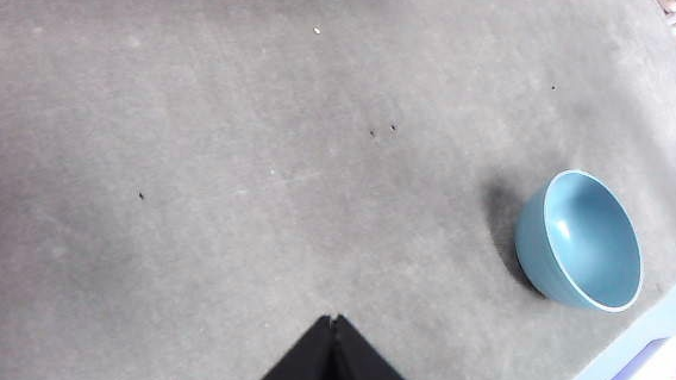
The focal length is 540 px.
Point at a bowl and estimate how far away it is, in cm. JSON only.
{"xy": [584, 242], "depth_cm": 50.0}
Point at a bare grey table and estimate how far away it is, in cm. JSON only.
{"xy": [181, 201], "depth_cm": 33.1}
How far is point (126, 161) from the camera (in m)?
0.322
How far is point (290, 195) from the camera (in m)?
0.373
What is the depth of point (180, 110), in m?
0.351
